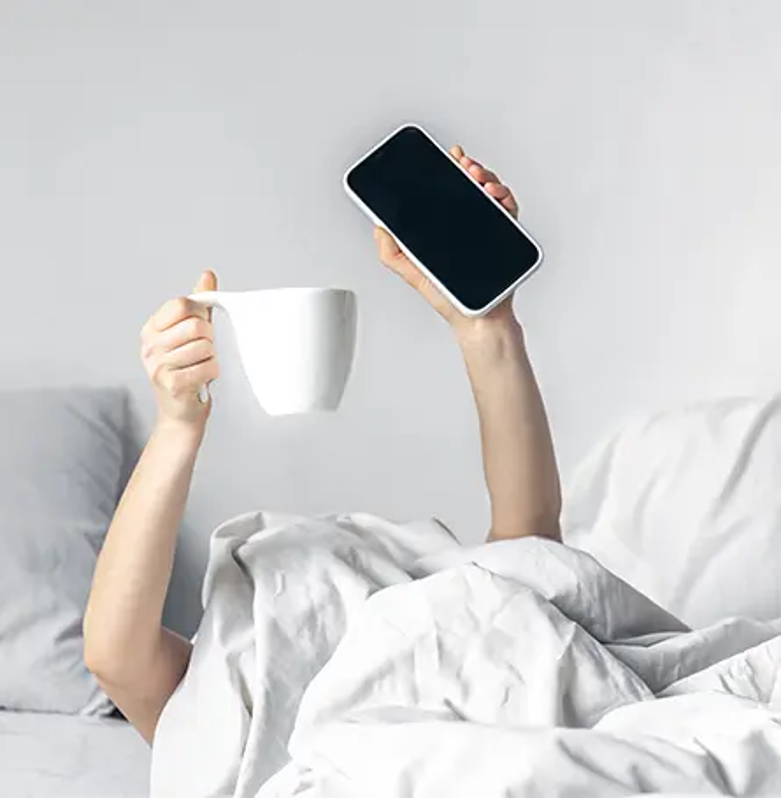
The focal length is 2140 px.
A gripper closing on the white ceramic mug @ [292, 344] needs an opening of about 0.09 metres.
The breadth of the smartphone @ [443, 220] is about 0.08 metres.
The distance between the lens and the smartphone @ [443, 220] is 1.69 metres.
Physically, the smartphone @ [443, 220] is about 0.16 metres in length.
